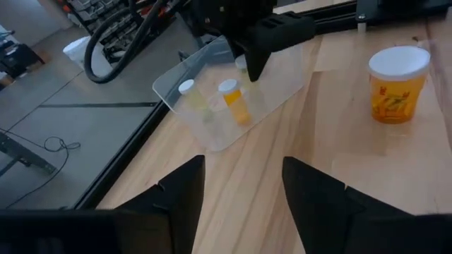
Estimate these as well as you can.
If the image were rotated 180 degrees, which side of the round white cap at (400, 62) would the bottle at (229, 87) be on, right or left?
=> right
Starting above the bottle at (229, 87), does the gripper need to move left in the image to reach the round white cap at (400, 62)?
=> no
